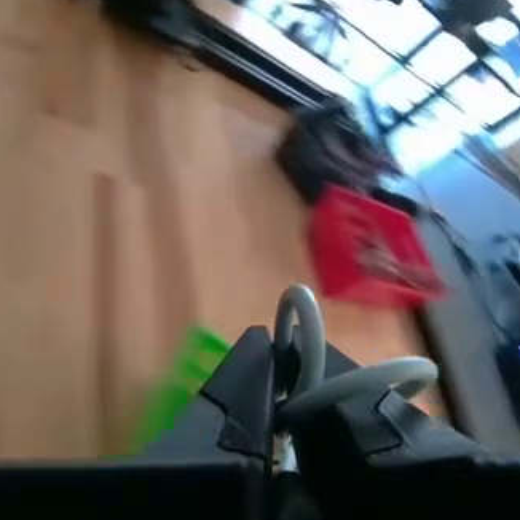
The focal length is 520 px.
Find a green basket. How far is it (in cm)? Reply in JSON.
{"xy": [204, 350], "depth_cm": 31.7}
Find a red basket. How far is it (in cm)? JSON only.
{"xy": [372, 262], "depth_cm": 49.6}
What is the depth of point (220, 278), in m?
0.436
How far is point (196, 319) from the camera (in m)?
0.394
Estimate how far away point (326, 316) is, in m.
0.507
